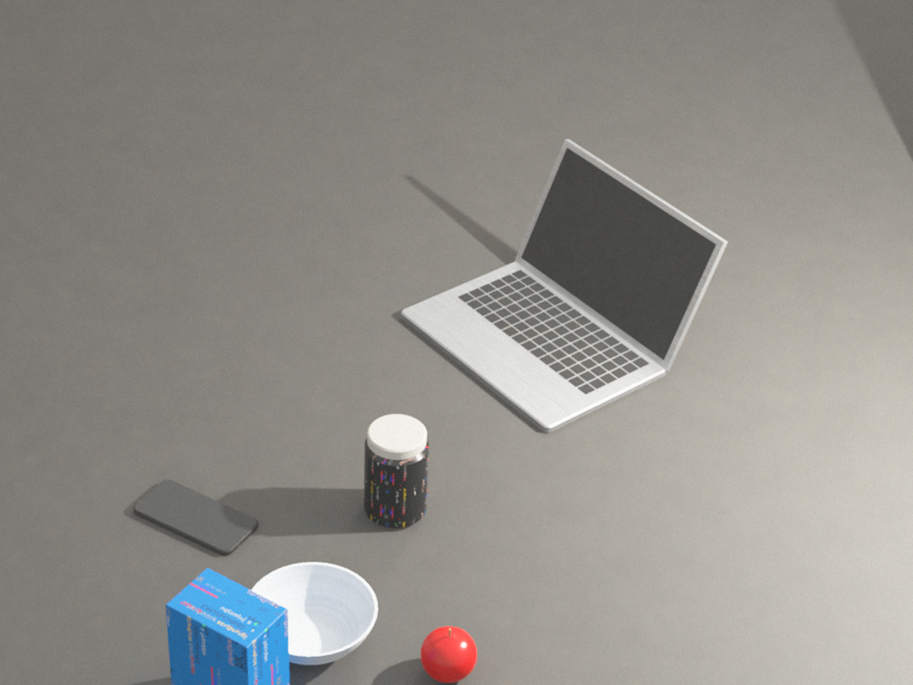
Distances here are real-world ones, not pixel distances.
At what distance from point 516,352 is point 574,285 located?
0.501ft

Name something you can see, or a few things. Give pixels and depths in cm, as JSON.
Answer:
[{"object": "bowl", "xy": [321, 610], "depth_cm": 215.7}, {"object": "jar", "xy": [396, 471], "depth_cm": 221.8}]

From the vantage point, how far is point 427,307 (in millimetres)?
2614

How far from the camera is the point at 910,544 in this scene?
2289 millimetres

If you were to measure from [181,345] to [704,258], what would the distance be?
2.268 feet

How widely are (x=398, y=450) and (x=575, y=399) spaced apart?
344 millimetres

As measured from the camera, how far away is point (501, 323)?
2591 millimetres

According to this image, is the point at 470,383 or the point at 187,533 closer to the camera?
the point at 187,533

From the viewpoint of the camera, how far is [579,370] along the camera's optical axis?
251.5 centimetres

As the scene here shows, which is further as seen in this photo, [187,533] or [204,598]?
[187,533]

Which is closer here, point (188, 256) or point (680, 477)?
point (680, 477)

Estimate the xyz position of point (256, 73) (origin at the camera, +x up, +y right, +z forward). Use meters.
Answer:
(0.435, -0.323, 3.136)

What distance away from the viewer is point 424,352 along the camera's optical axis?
255.4 cm

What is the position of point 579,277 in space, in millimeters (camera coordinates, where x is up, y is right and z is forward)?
(88, 167, 2628)

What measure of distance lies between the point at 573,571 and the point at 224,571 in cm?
40.0

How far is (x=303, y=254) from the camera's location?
2726mm

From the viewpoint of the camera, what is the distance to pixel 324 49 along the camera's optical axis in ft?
10.531

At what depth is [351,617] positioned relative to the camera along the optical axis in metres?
2.141
